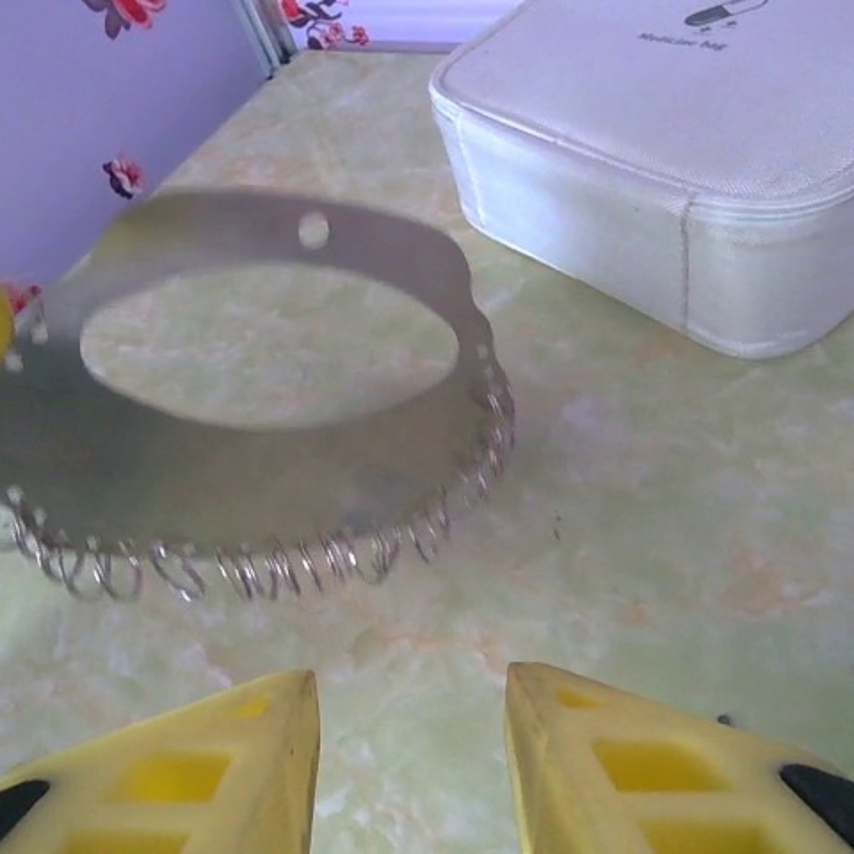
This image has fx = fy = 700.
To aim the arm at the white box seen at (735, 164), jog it 5.6 inches right and 2.0 inches up.
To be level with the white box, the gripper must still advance 9.5 inches.
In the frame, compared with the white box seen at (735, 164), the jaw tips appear lower.
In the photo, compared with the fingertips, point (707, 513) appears higher.
